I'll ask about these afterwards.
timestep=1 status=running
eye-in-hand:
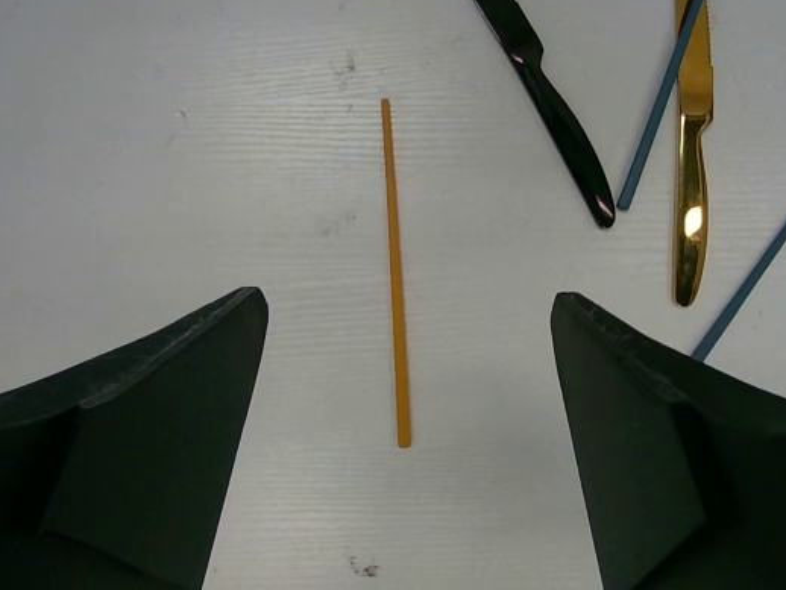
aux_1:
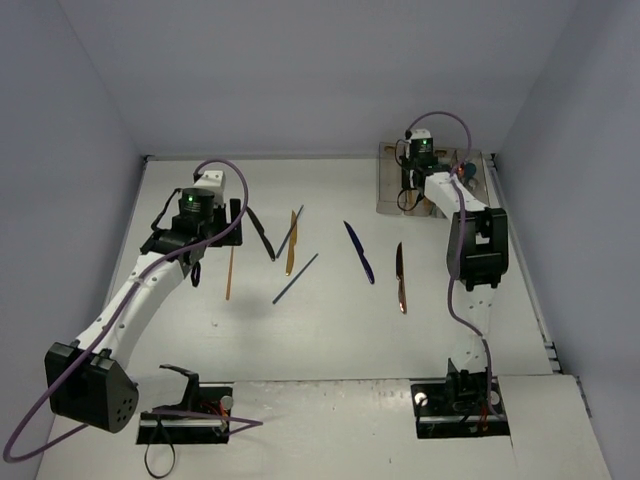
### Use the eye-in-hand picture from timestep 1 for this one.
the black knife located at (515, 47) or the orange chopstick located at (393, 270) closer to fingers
The orange chopstick.

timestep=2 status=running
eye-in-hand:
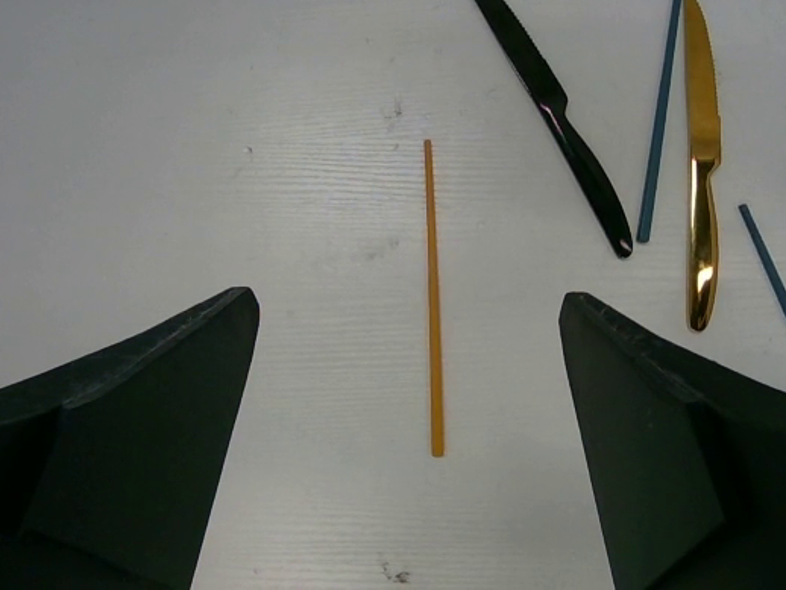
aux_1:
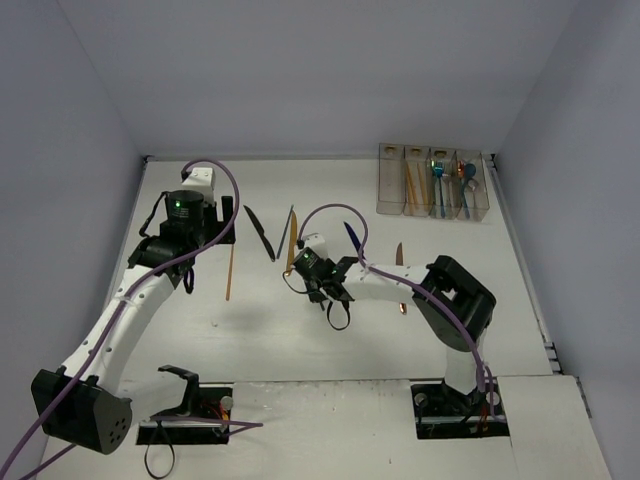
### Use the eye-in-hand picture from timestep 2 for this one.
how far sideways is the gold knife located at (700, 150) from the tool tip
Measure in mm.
Right by 169 mm.

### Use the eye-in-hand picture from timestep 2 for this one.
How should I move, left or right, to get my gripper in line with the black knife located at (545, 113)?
Right.

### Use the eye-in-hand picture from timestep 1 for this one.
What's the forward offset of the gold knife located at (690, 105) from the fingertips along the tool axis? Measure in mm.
Roughly 178 mm.

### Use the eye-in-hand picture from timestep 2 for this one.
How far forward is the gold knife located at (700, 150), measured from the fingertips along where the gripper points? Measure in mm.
Roughly 187 mm.

